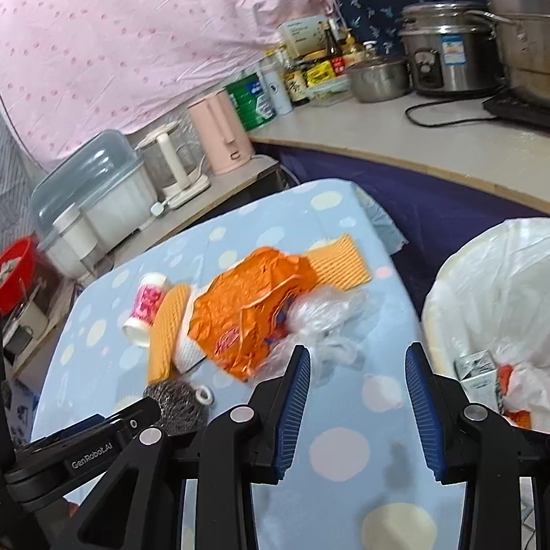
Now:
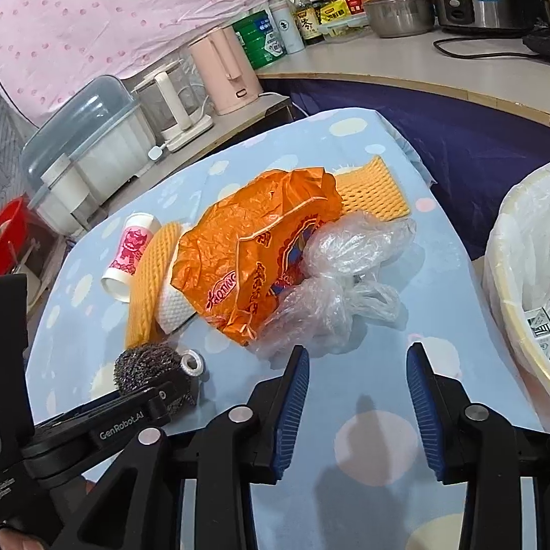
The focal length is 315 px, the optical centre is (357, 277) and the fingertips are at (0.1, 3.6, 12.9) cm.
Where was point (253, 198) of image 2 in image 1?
[249, 270]
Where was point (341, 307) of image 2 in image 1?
[314, 355]
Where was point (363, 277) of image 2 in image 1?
[331, 332]
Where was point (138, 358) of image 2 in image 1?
[163, 389]
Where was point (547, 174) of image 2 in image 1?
[481, 242]
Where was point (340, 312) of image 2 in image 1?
[313, 358]
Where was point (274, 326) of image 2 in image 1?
[266, 367]
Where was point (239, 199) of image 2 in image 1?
[239, 271]
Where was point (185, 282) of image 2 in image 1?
[199, 334]
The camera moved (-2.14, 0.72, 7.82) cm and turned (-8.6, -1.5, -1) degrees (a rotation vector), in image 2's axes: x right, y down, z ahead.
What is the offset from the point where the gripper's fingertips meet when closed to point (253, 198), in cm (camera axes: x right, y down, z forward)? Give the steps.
Match in image 1: (249, 270)
Lens distortion: too large to triangulate
Estimated depth ≈ 24.0 cm
Right of the camera ≈ -8.4 cm
Down from the camera ≈ -6.4 cm
Offset = (right, down, depth) - fingertips = (-8.4, -6.4, 24.0) - (0.1, 3.6, 12.9) = (-8.5, -10.0, 11.1) cm
If I closed now, would that point be between the fingertips? no
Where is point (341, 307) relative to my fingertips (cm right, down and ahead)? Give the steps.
Match in image 1: (314, 355)
Lens distortion: too large to triangulate
Estimated depth ≈ 19.2 cm
Right of the camera = (x - centre x) × depth / focal length = (341 - 357) × 19.2 / 315 = -1.0 cm
Down from the camera = (y - centre y) × depth / focal length = (307 - 277) × 19.2 / 315 = 1.8 cm
Offset = (right, down, depth) - fingertips = (-1.0, 1.8, 19.2) - (0.1, 3.6, 12.9) = (-1.1, -1.8, 6.3) cm
If I closed now, would that point be between the fingertips? no
